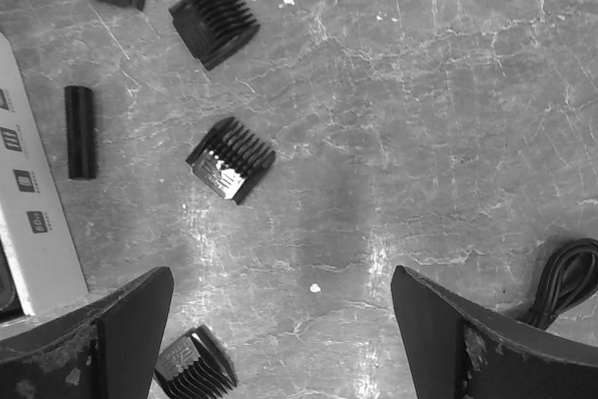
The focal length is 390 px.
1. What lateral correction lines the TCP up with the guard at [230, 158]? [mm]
left 36
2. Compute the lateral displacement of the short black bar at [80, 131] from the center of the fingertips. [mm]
left 144
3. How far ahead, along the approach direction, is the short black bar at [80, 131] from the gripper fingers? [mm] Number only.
150
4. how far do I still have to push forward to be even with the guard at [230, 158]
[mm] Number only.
130
